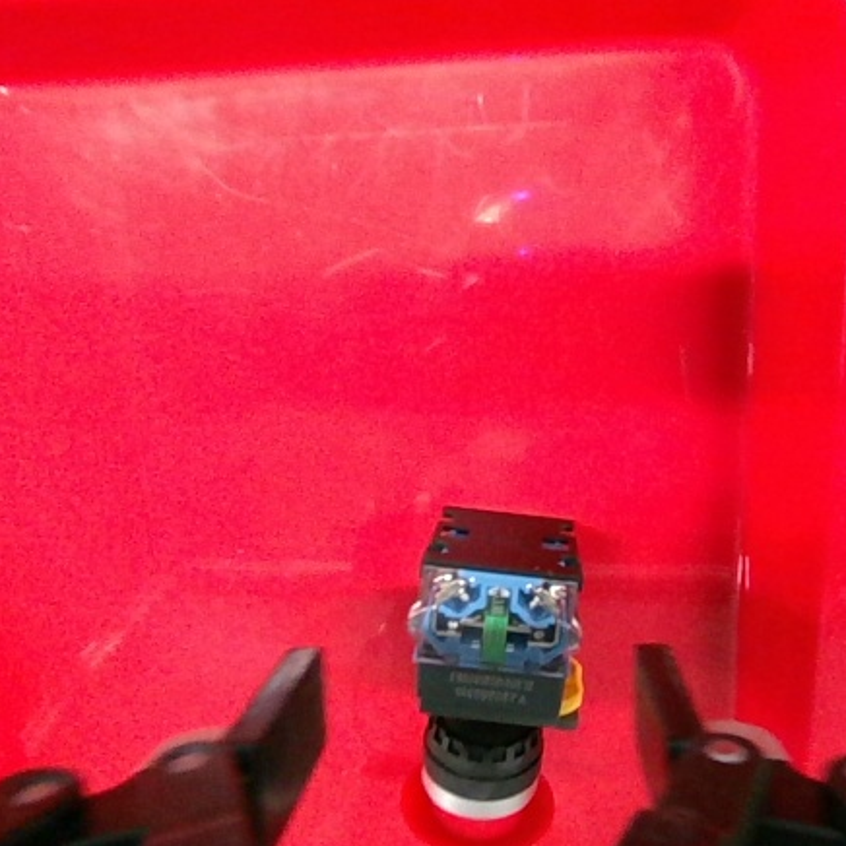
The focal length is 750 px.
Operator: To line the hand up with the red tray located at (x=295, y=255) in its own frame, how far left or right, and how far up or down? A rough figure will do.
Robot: left 2 inches, then up 4 inches
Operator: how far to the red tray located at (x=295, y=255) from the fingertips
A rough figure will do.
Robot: 4 inches
